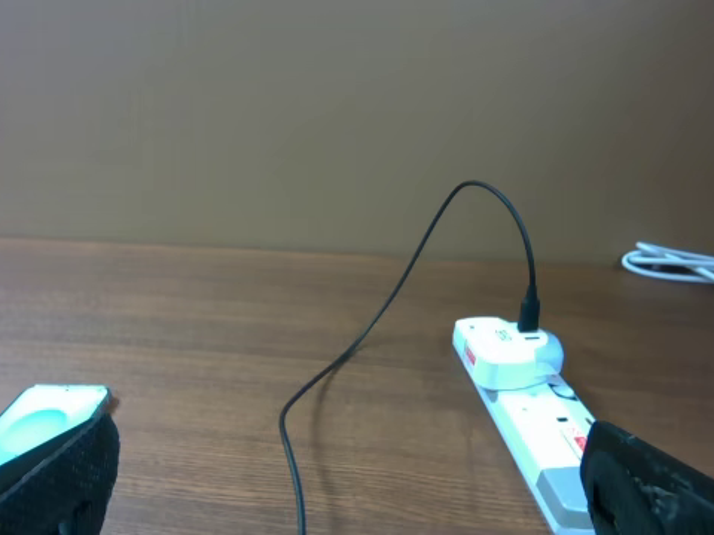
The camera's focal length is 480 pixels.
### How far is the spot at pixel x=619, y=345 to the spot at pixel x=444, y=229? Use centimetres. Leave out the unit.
25.0

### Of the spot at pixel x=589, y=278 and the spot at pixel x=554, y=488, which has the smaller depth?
spot at pixel x=554, y=488

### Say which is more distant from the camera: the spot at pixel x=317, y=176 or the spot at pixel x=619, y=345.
spot at pixel x=317, y=176

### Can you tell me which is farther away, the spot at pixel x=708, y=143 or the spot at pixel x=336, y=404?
spot at pixel x=708, y=143

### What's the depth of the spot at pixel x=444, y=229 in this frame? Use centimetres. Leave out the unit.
63.2

